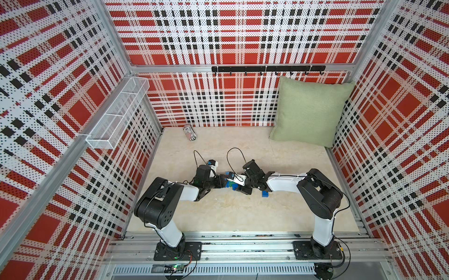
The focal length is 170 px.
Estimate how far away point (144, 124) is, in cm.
108.5
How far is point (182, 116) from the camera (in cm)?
120.6
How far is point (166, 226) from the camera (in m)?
0.495
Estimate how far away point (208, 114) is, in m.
1.209
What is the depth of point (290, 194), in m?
0.918
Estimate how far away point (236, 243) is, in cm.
78.1
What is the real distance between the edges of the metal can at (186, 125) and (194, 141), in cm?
14.5
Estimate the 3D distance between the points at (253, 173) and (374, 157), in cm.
58.8
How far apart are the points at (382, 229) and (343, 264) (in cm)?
25.9
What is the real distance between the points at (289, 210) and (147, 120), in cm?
101.8
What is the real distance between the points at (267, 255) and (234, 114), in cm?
85.4
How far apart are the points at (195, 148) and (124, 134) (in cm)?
40.2
